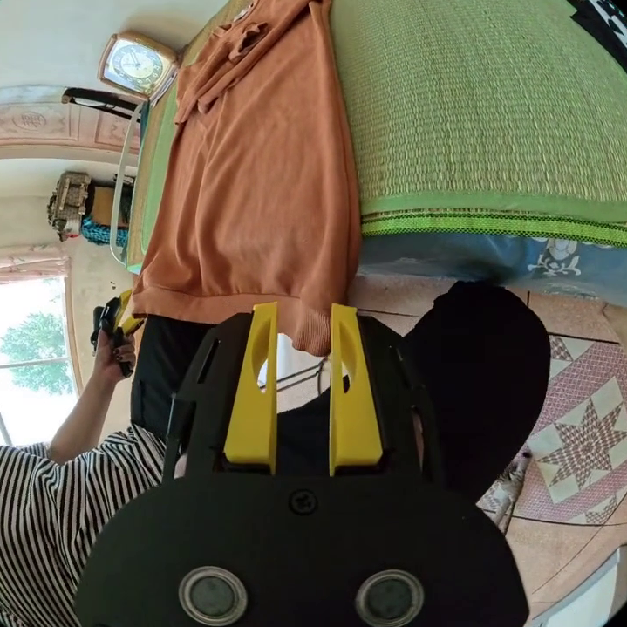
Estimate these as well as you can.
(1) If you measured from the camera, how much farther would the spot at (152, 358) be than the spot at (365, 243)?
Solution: 17.1 centimeters.
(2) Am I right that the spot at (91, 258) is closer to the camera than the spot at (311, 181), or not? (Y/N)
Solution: N.
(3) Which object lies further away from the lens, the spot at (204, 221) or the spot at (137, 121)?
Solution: The spot at (137, 121).
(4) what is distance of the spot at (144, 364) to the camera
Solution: 38.6 centimeters.
